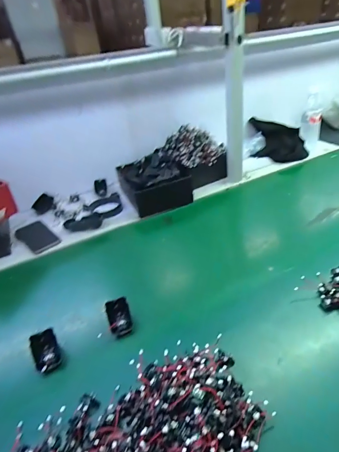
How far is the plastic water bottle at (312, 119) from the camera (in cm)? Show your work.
Edges: (316, 91), (308, 153)
Real span ~ 23.3 cm
Span in pixels = sqrt((316 - 308)**2 + (153 - 91)**2) = 63 px
Focal length ~ 300 px
Depth = focal length * real span / span in pixels = 300 * 23.3 / 63 = 111.0 cm
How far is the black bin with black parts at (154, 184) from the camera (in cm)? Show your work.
Edges: (129, 202), (189, 175)
Real span ~ 20.5 cm
Span in pixels = sqrt((189 - 129)**2 + (202 - 175)**2) = 66 px
Depth = focal length * real span / span in pixels = 300 * 20.5 / 66 = 93.2 cm
